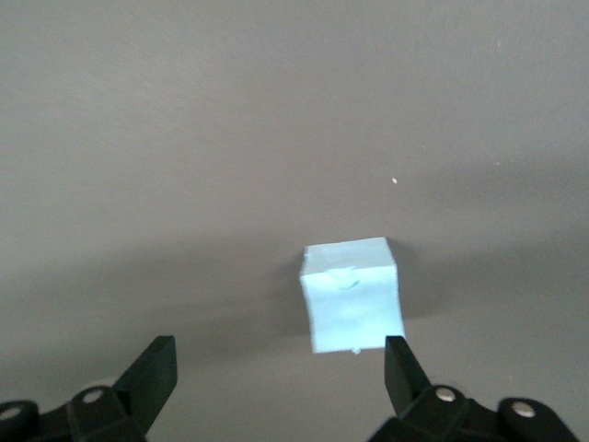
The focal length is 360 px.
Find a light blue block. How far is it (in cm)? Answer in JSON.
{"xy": [348, 278], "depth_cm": 23.1}
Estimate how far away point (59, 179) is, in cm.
28.3
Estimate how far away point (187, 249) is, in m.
0.292
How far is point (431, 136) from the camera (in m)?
0.256
